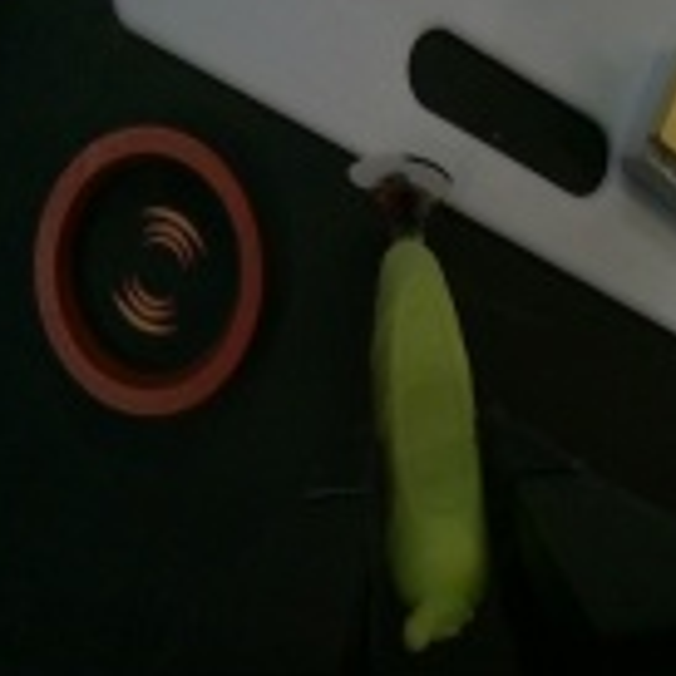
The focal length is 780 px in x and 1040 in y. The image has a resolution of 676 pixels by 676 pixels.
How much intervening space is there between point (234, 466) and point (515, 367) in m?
0.103

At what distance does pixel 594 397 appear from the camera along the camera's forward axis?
0.923 feet

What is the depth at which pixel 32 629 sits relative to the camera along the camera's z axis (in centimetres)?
27.3

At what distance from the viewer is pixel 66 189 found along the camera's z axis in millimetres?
244

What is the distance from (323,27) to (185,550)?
0.141 metres

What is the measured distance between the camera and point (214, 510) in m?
0.272

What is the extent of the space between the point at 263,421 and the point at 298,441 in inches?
0.51

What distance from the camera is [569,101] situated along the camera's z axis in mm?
269

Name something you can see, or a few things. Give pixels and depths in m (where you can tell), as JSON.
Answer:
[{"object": "table", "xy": [32, 564], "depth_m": 0.271}, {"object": "spoon", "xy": [431, 466]}]

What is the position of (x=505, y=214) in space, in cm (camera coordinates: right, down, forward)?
(6.0, -3.3, 27.1)

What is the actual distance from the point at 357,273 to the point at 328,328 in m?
0.017

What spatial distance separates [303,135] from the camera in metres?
0.263

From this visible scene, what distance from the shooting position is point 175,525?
27.1 centimetres

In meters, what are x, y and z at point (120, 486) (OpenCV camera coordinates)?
(-0.072, 0.038, 0.269)

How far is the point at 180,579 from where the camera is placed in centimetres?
27.3
